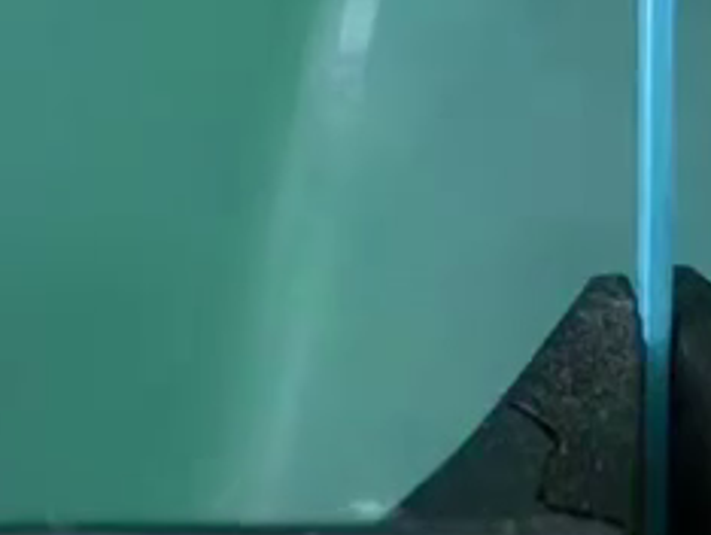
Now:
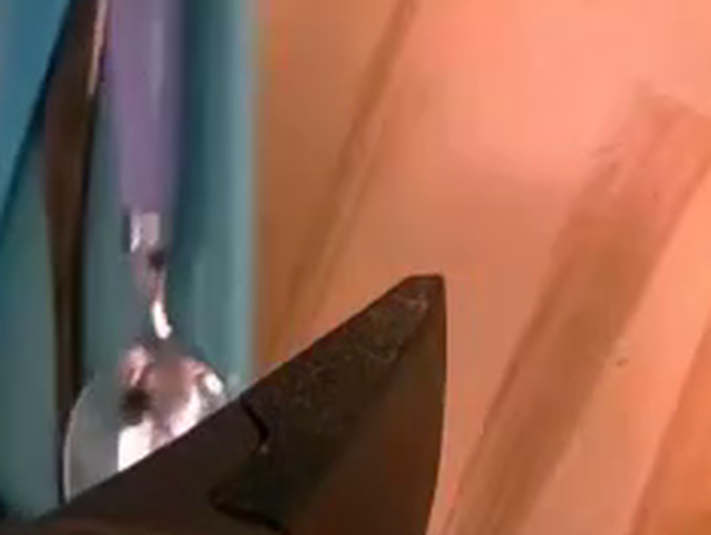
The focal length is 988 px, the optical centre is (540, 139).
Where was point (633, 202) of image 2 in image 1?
out of view
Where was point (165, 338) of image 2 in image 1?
out of view
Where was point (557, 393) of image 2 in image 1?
out of view
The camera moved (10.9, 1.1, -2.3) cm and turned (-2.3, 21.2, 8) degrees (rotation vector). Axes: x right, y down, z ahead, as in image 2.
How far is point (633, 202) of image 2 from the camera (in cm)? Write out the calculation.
Match in image 1: out of view, so can't triangulate
Depth by eye ~ 24.5 cm
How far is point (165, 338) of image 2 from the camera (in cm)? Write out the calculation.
Match in image 1: out of view, so can't triangulate
Depth by eye ~ 22.2 cm
